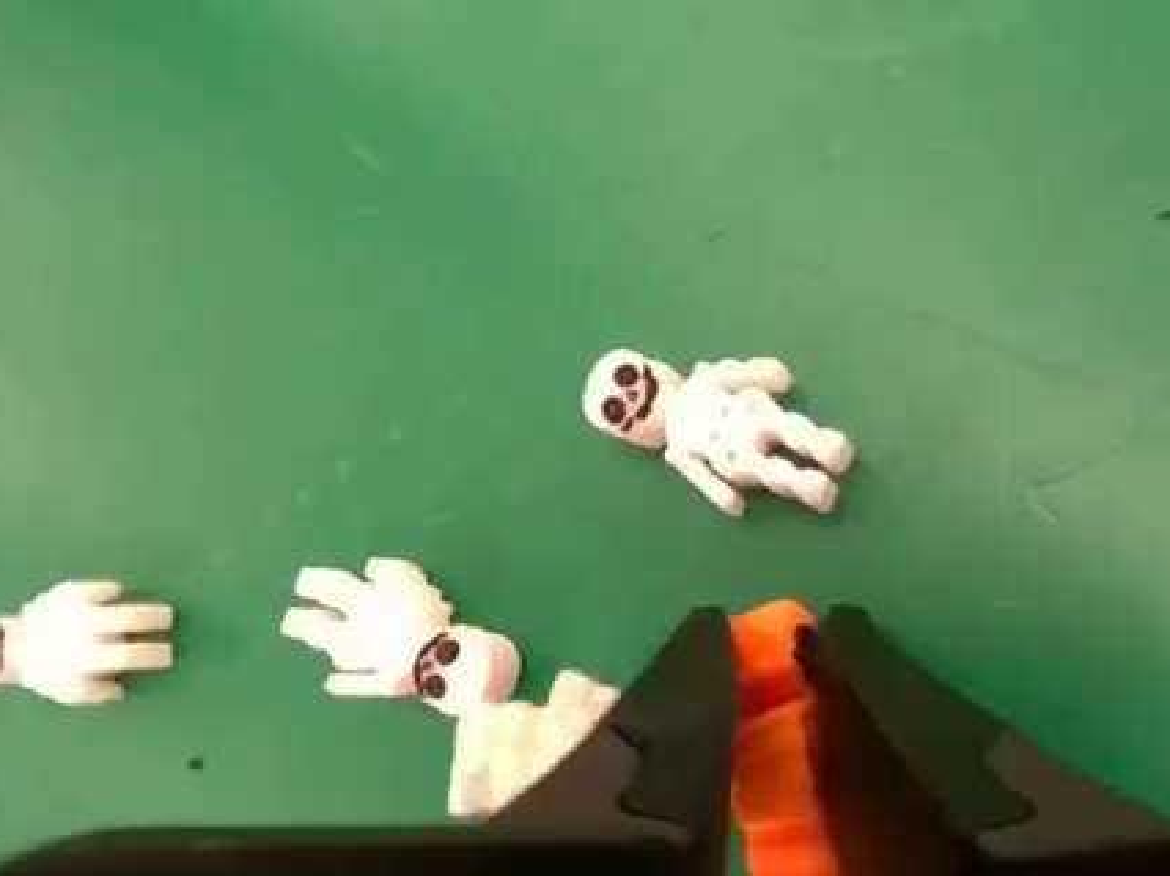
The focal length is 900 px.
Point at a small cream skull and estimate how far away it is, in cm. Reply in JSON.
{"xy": [707, 416], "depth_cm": 11.0}
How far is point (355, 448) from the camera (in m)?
0.136
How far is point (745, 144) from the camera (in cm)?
12.3
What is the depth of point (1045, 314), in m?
0.110
